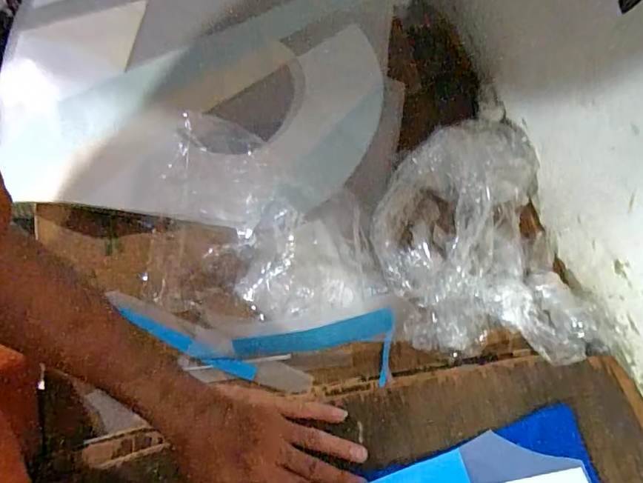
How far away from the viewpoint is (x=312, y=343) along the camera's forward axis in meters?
0.523

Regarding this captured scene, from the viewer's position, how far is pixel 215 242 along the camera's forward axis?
21.98 inches

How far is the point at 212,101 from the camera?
58.1 cm

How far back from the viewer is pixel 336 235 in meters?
0.564

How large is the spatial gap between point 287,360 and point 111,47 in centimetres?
46.0

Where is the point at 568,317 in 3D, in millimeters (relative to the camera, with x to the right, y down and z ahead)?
(263, 81, 508)

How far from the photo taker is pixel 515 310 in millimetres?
518

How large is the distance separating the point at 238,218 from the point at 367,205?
6.13 inches

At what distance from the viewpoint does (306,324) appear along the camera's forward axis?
20.49 inches

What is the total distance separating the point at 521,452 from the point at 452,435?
66 millimetres

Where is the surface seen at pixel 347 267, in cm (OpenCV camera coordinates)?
(3.1, 3.1, 55.6)

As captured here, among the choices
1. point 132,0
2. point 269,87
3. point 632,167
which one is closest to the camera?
point 632,167

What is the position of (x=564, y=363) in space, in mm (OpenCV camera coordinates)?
(247, 124, 485)

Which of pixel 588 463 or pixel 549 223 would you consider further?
pixel 549 223

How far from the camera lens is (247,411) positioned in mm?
442

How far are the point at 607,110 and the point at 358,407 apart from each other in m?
0.365

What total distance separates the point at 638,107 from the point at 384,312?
0.299 meters

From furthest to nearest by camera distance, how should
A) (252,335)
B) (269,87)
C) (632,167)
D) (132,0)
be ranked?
(132,0), (269,87), (252,335), (632,167)

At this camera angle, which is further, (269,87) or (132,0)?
(132,0)

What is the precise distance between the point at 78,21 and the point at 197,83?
0.200 meters

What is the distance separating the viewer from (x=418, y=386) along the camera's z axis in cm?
48.5

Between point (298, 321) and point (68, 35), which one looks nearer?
point (298, 321)

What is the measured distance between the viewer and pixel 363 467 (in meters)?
0.447
